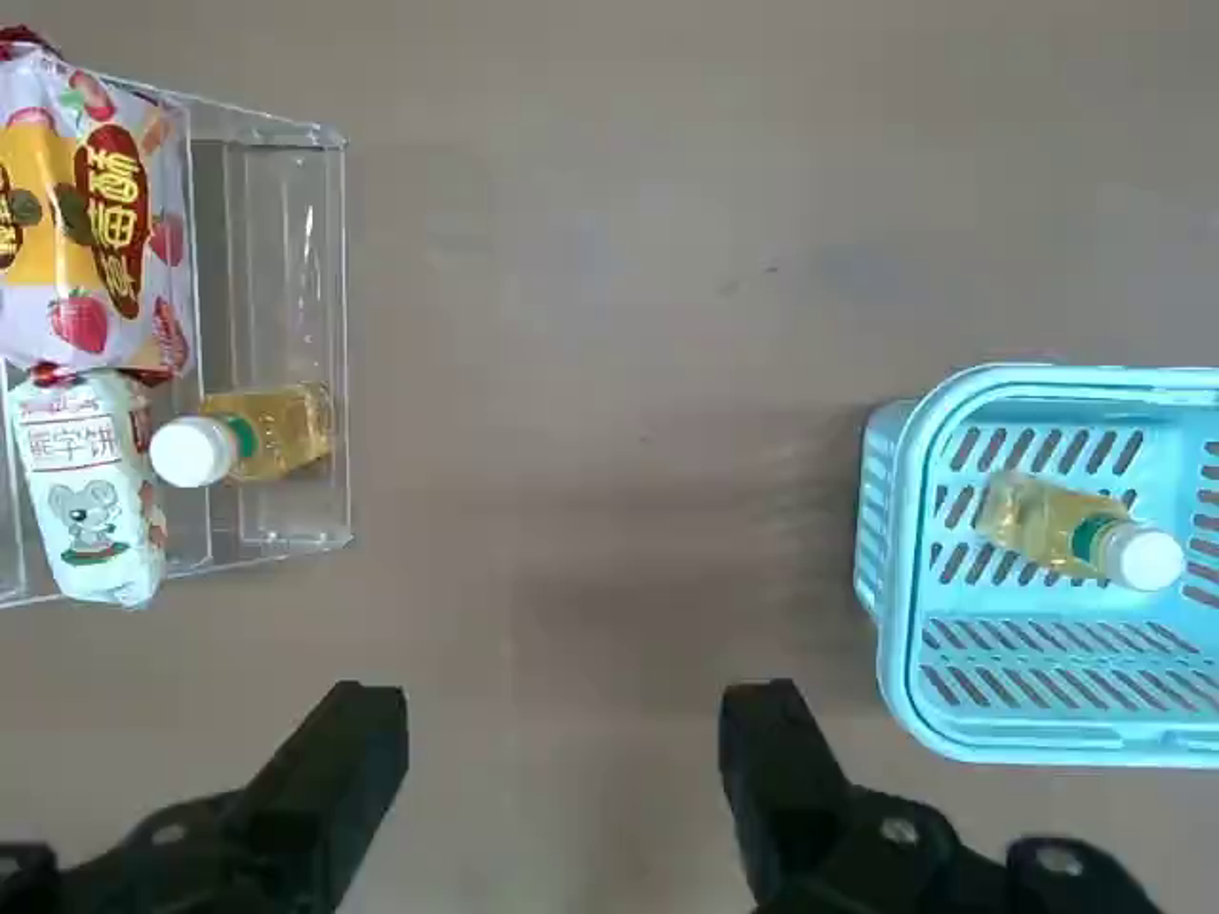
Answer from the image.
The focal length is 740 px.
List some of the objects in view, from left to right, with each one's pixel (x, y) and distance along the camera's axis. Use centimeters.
strawberry snack bag: [96, 271]; 40.9 cm
bottle with white cap: [240, 435]; 45.5 cm
clear plastic container: [267, 191]; 55.3 cm
blue plastic basket: [985, 655]; 52.7 cm
bottle with white cap: [1071, 534]; 47.9 cm

